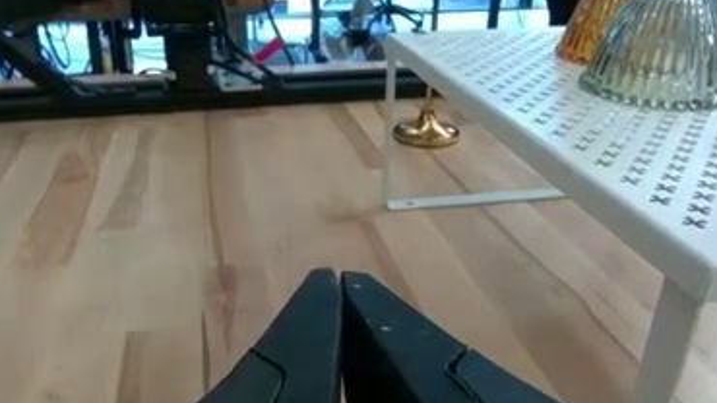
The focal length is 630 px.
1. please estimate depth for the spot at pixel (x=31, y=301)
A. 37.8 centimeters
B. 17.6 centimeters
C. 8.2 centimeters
A. 37.8 centimeters
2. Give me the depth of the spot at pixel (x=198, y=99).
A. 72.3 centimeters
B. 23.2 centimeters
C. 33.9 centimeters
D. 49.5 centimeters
A. 72.3 centimeters
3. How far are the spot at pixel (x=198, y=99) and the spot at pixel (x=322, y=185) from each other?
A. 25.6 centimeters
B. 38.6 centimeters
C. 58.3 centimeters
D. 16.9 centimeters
A. 25.6 centimeters
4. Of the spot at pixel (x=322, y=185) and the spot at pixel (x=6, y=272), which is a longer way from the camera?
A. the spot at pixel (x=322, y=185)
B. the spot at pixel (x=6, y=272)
A. the spot at pixel (x=322, y=185)
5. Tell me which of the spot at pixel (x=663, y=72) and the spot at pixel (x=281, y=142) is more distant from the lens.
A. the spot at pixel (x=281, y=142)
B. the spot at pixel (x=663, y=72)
A. the spot at pixel (x=281, y=142)
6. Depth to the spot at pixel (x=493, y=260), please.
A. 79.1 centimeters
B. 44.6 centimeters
B. 44.6 centimeters
